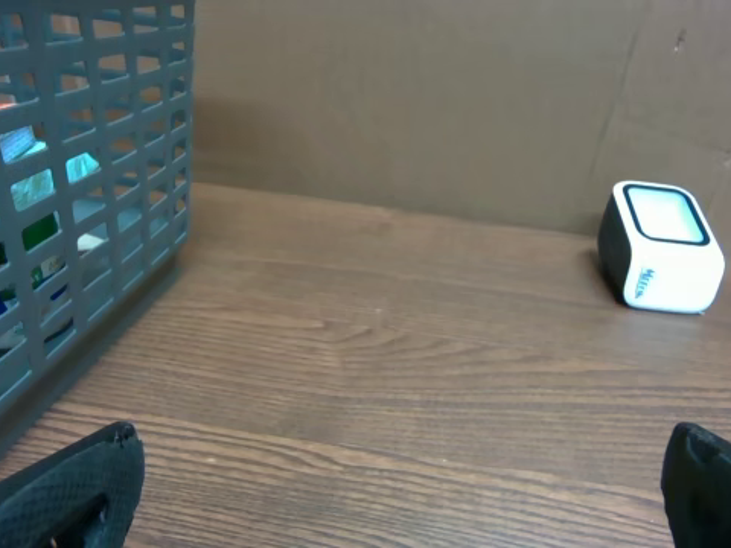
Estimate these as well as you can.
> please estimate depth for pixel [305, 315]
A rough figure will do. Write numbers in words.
sixteen inches
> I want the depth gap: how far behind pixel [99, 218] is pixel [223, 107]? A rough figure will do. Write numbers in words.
twelve inches
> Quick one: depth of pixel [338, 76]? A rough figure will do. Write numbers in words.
twenty-two inches
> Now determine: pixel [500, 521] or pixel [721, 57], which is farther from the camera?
pixel [721, 57]
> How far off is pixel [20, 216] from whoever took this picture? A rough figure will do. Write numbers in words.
nine inches
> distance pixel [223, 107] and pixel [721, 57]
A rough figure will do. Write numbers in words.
twenty-two inches
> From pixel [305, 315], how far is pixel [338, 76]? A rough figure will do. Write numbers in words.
twelve inches
